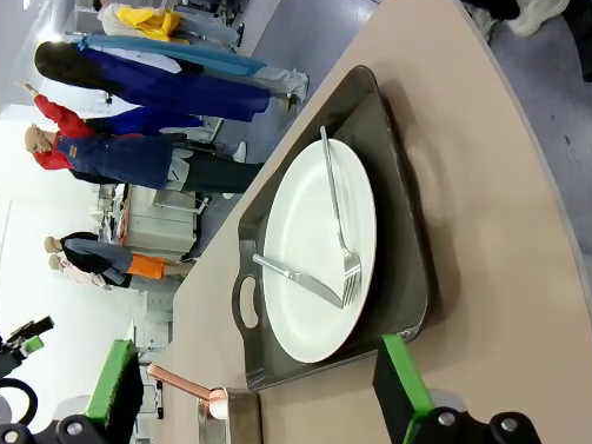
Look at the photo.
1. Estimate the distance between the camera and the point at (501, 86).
Roughly 0.30 m
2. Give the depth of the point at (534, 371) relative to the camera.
Roughly 0.24 m
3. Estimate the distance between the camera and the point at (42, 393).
Roughly 3.55 m
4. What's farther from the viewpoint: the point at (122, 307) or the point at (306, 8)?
The point at (122, 307)
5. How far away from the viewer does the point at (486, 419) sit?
Roughly 0.27 m
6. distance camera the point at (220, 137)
Roughly 3.74 m
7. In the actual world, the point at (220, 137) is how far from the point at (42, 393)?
Roughly 3.14 m
